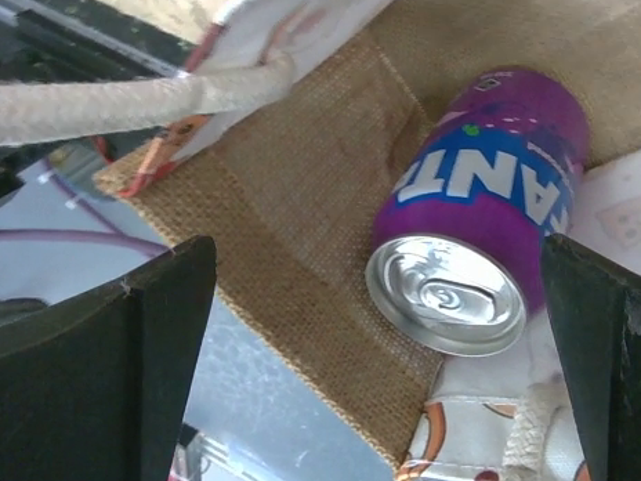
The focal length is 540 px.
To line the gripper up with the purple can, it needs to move 2.6 cm right.
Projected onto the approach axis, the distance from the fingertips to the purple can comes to 1.3 cm.
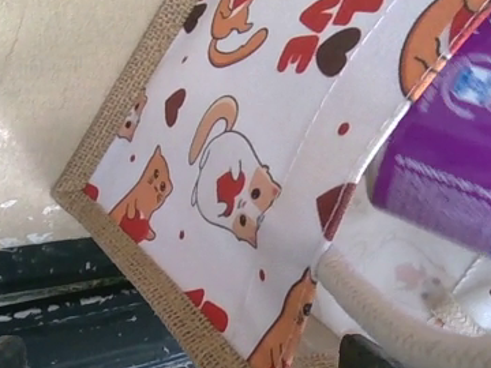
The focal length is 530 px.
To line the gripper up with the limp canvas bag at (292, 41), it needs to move 3.5 cm right.
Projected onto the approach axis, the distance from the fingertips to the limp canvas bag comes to 8.3 cm.
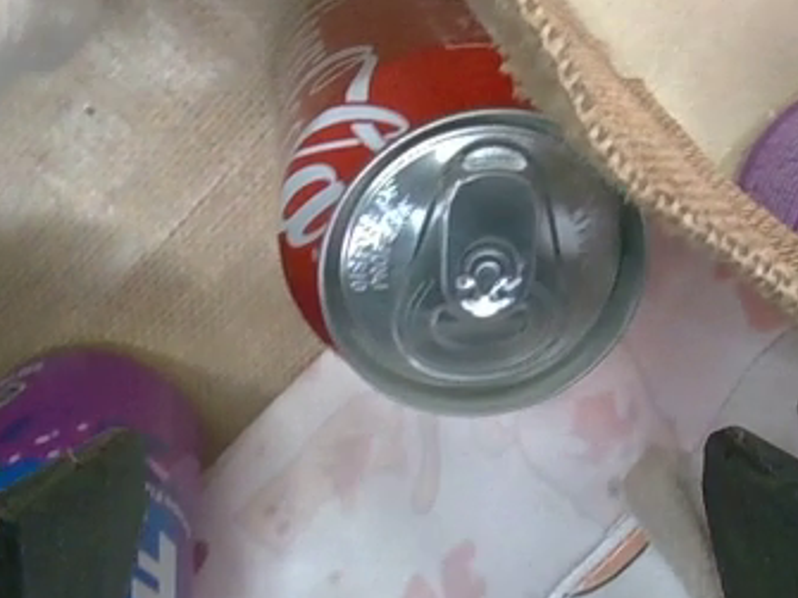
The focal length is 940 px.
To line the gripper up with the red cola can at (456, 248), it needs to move 0.5 cm right.
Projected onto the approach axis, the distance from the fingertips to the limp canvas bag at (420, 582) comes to 1.0 cm.
